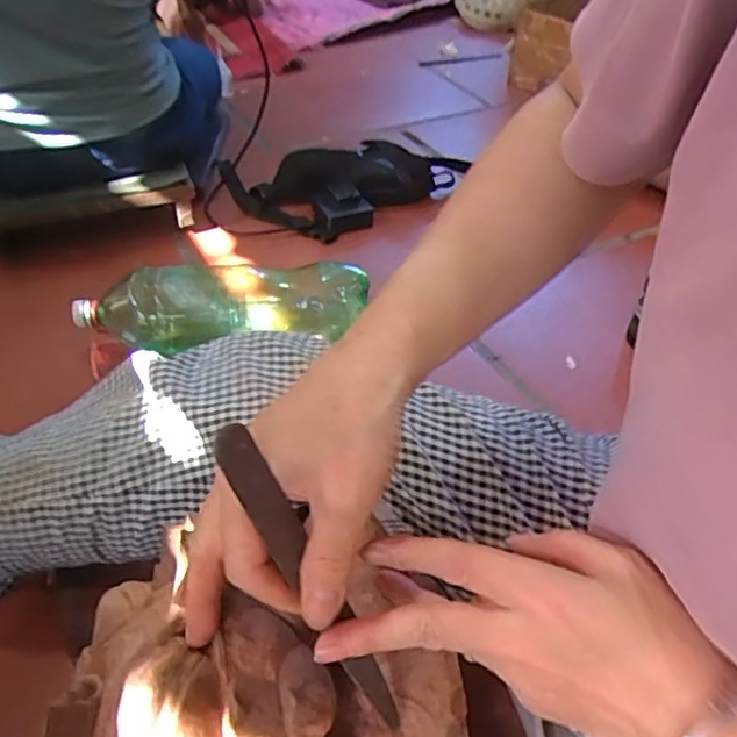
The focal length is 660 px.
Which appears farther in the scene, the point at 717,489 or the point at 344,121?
the point at 344,121

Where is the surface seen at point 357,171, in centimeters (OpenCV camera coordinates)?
(-1.7, -30.3, 101.5)

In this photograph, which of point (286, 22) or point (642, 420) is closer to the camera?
point (642, 420)

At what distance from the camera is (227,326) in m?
0.730

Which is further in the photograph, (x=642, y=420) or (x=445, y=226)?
(x=445, y=226)

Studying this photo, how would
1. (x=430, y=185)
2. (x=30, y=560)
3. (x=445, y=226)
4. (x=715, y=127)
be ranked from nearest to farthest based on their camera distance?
(x=715, y=127) < (x=445, y=226) < (x=30, y=560) < (x=430, y=185)

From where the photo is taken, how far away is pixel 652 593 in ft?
0.918

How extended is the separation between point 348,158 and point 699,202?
830 millimetres

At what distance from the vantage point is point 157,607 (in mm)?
375

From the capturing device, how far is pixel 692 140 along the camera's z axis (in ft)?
0.763

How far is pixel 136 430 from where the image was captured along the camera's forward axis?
488 mm

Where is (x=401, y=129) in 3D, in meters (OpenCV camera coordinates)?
(0.066, -0.479, 1.322)

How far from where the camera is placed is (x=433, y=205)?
108.6 centimetres

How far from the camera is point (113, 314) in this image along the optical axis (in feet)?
2.462

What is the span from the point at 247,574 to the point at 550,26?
1.501 meters

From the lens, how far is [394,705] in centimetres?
32.5

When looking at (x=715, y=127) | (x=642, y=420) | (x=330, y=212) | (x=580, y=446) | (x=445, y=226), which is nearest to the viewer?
(x=715, y=127)

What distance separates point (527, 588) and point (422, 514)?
0.453 ft

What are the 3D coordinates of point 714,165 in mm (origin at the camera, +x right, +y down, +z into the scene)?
(115, -68, 220)

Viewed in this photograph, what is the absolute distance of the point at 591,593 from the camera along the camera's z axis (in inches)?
10.88

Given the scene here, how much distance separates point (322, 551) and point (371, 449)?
4.7 cm

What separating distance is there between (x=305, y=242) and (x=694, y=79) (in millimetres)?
748

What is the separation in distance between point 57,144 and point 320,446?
749 millimetres
